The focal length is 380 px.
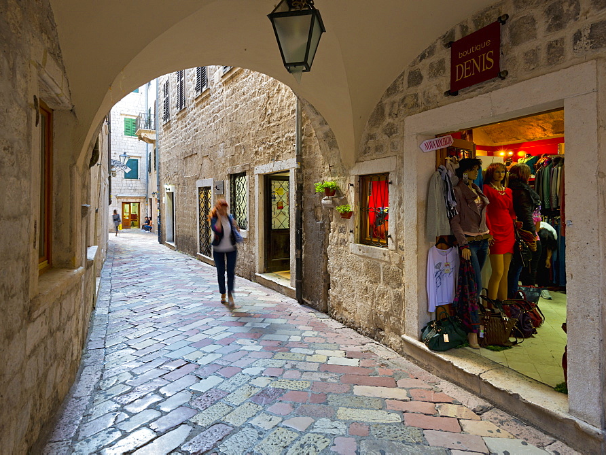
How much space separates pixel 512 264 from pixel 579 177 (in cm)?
214

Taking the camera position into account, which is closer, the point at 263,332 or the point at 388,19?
the point at 388,19

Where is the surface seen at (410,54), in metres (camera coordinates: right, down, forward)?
(0.98, -1.59, 3.52)

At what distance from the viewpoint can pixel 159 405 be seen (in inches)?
107

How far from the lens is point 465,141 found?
153 inches

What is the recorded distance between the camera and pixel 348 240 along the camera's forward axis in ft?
15.5

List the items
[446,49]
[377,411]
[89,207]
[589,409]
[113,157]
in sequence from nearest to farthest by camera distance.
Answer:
[589,409] < [377,411] < [446,49] < [89,207] < [113,157]

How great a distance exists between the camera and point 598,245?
7.34ft

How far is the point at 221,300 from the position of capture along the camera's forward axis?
5726 mm

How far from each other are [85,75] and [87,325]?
9.02 feet

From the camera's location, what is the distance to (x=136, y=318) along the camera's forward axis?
4887mm

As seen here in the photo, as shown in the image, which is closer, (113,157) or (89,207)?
(89,207)

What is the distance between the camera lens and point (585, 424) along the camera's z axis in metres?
2.26

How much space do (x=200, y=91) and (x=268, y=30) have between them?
7038 mm

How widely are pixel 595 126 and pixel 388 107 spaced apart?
77.4 inches

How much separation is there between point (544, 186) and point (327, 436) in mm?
4256

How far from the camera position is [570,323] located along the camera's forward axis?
2371 millimetres

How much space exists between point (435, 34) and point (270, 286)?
4822 millimetres

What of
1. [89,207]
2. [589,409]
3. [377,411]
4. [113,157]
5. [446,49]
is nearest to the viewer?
[589,409]

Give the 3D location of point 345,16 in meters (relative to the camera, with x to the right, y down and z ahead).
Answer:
(0.38, -1.90, 3.45)

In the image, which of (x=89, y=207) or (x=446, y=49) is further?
(x=89, y=207)

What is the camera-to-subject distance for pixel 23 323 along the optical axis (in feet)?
6.50

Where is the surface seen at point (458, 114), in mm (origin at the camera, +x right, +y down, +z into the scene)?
(1257, -911, 3112)
